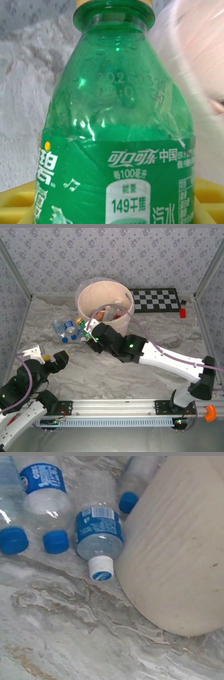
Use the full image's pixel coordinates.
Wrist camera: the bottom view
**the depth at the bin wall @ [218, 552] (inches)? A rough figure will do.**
11 in

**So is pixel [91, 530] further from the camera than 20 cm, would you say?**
yes

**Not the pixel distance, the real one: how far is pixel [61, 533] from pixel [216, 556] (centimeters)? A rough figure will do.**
19 cm

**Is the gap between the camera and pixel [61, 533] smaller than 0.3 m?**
no

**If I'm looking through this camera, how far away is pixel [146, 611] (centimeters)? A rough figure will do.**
40 cm

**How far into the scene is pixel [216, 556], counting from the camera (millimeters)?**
272 mm

